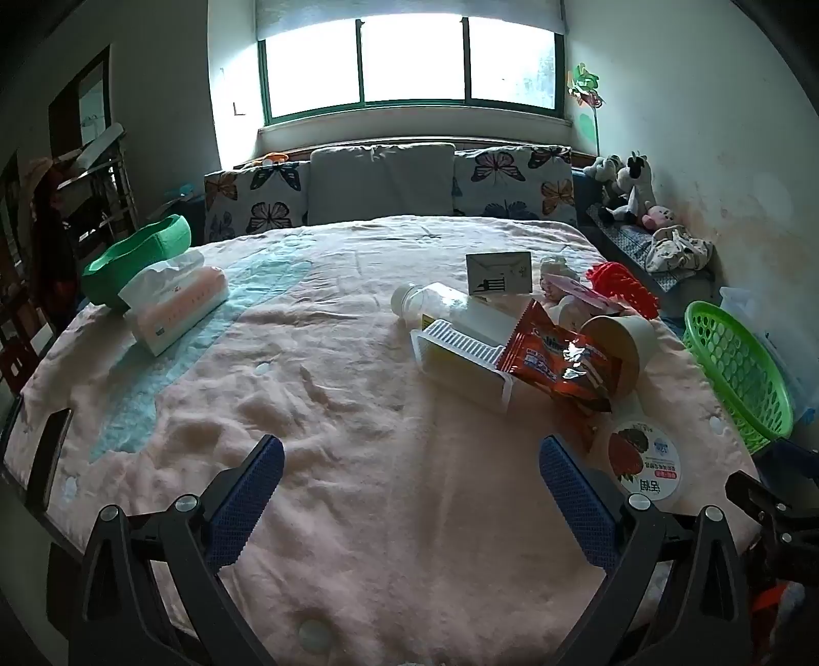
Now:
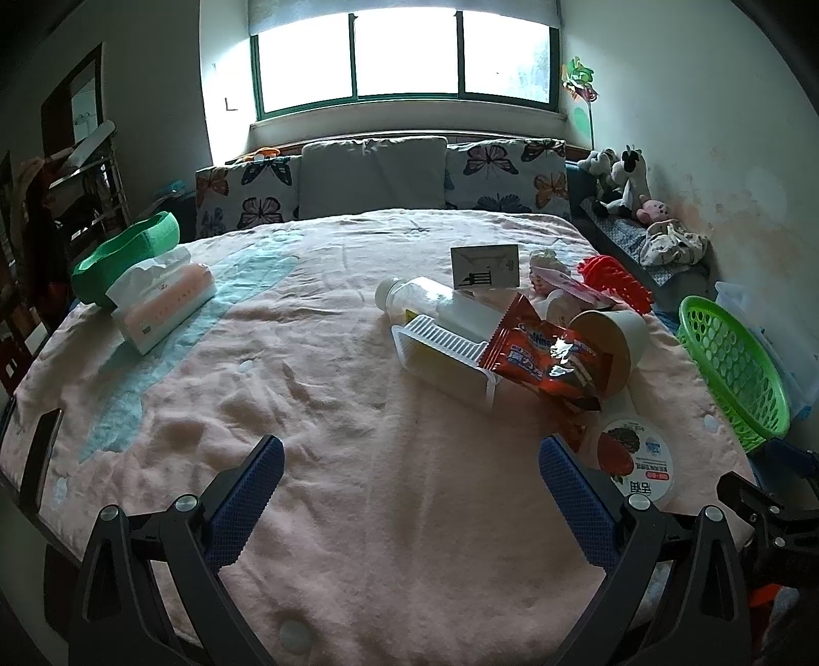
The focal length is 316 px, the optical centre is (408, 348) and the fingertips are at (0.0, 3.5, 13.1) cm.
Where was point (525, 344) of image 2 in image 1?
[540, 348]
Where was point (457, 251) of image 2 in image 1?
[473, 258]
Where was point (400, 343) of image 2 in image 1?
[418, 347]
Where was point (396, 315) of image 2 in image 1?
[412, 320]
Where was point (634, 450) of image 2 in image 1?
[643, 450]
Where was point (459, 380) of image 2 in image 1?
[475, 383]
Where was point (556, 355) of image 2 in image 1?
[569, 358]
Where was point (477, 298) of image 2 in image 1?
[491, 304]
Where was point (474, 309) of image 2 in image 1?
[488, 314]
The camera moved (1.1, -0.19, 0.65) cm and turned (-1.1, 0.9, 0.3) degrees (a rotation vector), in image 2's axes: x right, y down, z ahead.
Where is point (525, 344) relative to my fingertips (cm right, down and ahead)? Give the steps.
Same point in image 1: (540, 348)
Lens distortion: too large to triangulate
Estimated depth ≈ 21.4 cm
Right of the camera ≈ 8.4 cm
Down from the camera ≈ -0.3 cm
From the fingertips = (right, down, depth) - fingertips = (8.4, -0.3, 21.4) - (0.0, 3.5, 13.1) = (8.4, -3.8, 8.3) cm
Is that point where the fingertips would close? no
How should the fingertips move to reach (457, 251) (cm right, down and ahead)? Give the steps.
Same point in image 1: (473, 258)
Lens distortion: small
With the camera's turn undone = (473, 258) rotated by (1.1, -0.9, -0.3) degrees = (468, 251)
Disparity in x = 468 - 457 = 11 px
Pixels from centre = 468 - 408 = 60 px
Depth = (focal length × move right - pixels from centre × move ahead) / disparity = (316 × 1.1 - 60 × 0.65) / 11 = (347.6 - 39) / 11 = 308.6 / 11 = 28.1 cm
Right of the camera ≈ 4.6 cm
Down from the camera ≈ -9.0 cm
From the fingertips = (right, down, depth) - fingertips = (4.6, -9.0, 28.1) - (0.0, 3.5, 13.1) = (4.6, -12.5, 15.0) cm
Is that point where the fingertips would close? no
